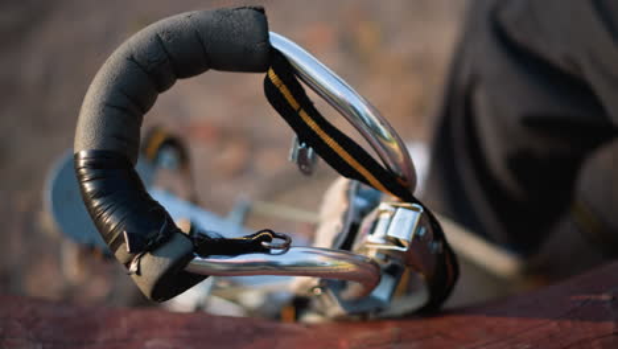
- how wide the nylon webbing strap seen at <349, 161> is?
1: 2.4 centimetres
2: 1.3 centimetres
3: 0.4 centimetres
4: 0.7 centimetres
- 1
- how wide the chrome metal tube seen at <296, 266> is?
1: 6.1 centimetres
2: 1.9 centimetres
3: 3.4 centimetres
- 2
- What distance separates the chrome metal tube seen at <296, 266> from the nylon webbing strap seen at <349, 161>?
1: 13.1 centimetres
2: 8.4 centimetres
- 2
